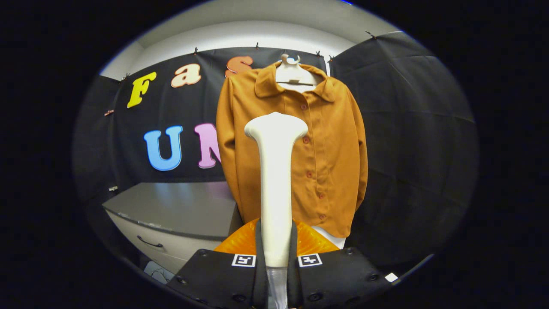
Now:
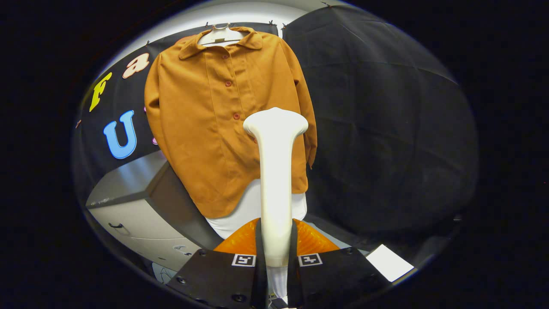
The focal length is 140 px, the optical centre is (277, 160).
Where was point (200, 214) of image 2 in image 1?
hidden
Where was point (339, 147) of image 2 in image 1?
[378, 196]
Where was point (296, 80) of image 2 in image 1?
[360, 141]
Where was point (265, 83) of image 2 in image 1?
[336, 142]
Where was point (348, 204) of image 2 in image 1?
[374, 248]
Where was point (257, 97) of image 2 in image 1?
[329, 158]
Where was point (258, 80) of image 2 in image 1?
[331, 140]
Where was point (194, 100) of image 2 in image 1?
hidden
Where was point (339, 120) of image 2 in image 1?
[382, 171]
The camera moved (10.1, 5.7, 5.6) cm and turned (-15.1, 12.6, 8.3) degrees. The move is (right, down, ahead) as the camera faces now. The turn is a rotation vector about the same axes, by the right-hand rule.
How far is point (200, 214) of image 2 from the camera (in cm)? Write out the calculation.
Same point in image 1: hidden, so can't triangulate
Estimated depth ≈ 36.4 cm
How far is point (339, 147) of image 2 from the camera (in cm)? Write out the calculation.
Same point in image 1: (378, 196)
Lens distortion: too large to triangulate
Estimated depth ≈ 71.0 cm
